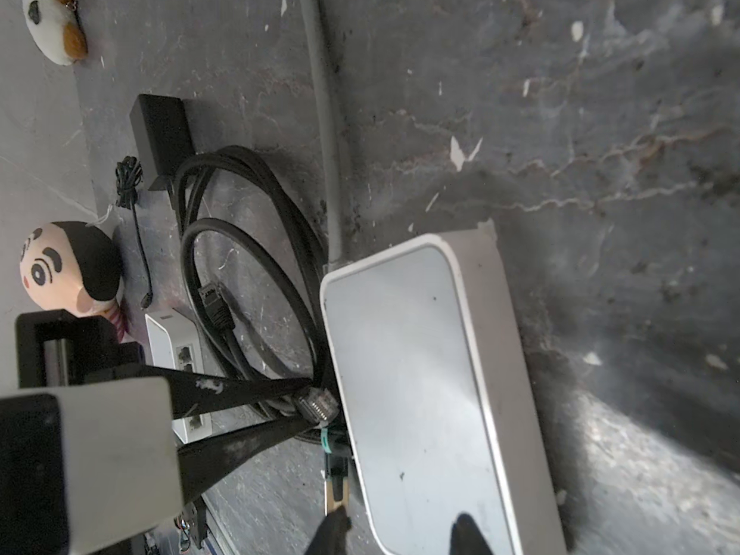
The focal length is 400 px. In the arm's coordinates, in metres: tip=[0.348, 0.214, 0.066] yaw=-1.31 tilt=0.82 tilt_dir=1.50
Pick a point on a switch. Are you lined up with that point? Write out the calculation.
Switch: pixel (426, 389)
Where the gripper would land, going straight down: (471, 470)
Offset right in the picture: about -0.017 m
Offset up in the picture: about 0.018 m
Picture right, in the arm's axes = (cos(yaw), sin(yaw)) = (cos(-1.31), sin(-1.31)) = (0.258, -0.966)
Picture up, in the arm's axes = (-sin(yaw), cos(yaw)) = (0.966, 0.258)
Move = offset right * picture right + offset up * picture up = -0.017 * (0.258, -0.966) + 0.018 * (0.966, 0.258) = (0.013, 0.021) m
Goal = tip + move = (0.348, 0.214) + (0.013, 0.021) = (0.361, 0.235) m
Length of the move = sqrt(0.013^2 + 0.021^2) = 0.025 m
Lined up (within 0.02 m)? 0.025 >= 0.02, so no
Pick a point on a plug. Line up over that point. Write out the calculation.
Plug: pixel (316, 404)
Where the gripper would land, going straight down: (471, 470)
Offset right in the picture: about -0.087 m
Offset up in the picture: about -0.013 m, after correcting for the viewing angle (in raw pixels, the point is above the landing spot)
Picture right, in the arm's axes = (cos(yaw), sin(yaw)) = (cos(-1.31), sin(-1.31)) = (0.258, -0.966)
Picture up, in the arm's axes = (-sin(yaw), cos(yaw)) = (0.966, 0.258)
Move = offset right * picture right + offset up * picture up = -0.087 * (0.258, -0.966) + (-0.013) * (0.966, 0.258) = (-0.035, 0.081) m
Goal = tip + move = (0.348, 0.214) + (-0.035, 0.081) = (0.313, 0.295) m
Length of the move = sqrt((-0.035)^2 + 0.081^2) = 0.088 m
Lined up to begin with (within 0.02 m)? 0.088 >= 0.02, so no
